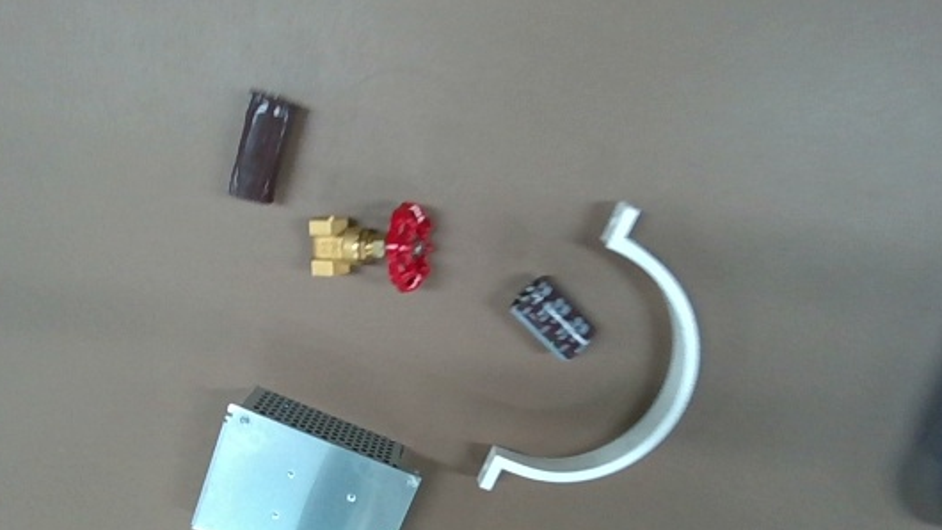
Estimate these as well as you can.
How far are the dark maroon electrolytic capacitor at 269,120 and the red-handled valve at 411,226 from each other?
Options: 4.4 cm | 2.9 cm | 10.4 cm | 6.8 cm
10.4 cm
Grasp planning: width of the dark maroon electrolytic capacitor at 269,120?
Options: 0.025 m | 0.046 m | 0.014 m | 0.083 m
0.025 m
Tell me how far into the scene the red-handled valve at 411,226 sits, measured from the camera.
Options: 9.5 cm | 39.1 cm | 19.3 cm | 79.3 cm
39.1 cm
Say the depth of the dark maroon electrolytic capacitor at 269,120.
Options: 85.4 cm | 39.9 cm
39.9 cm
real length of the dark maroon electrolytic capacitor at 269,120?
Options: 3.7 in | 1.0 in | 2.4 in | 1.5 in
2.4 in
